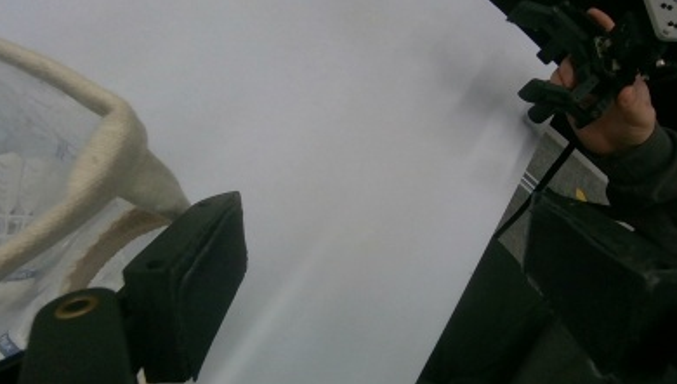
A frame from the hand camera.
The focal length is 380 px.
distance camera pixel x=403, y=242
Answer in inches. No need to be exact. 13 in from the camera.
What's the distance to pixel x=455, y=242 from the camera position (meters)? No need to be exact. Its depth is about 0.36 m.
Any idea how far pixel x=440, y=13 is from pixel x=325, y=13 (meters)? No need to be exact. It's about 0.18 m.
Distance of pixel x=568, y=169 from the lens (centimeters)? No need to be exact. Roughly 163 cm.
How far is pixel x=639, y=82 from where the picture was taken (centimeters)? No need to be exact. 37 cm, roughly.
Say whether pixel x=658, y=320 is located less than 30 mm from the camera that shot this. no
